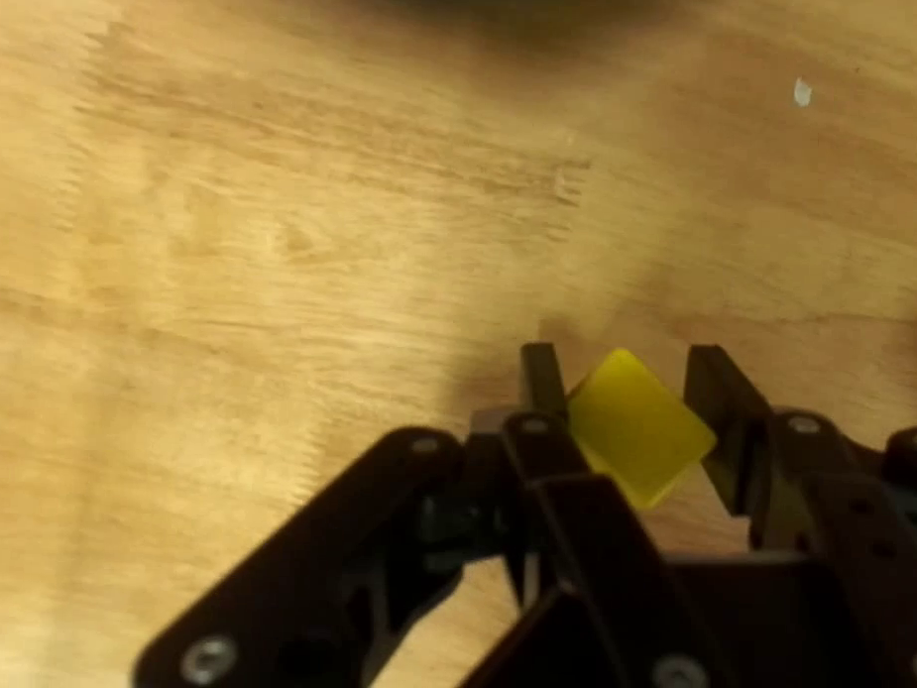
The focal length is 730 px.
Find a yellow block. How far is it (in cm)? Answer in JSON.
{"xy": [641, 430], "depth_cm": 15.1}
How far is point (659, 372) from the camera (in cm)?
20.3
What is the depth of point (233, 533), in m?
0.218
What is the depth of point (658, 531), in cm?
21.0
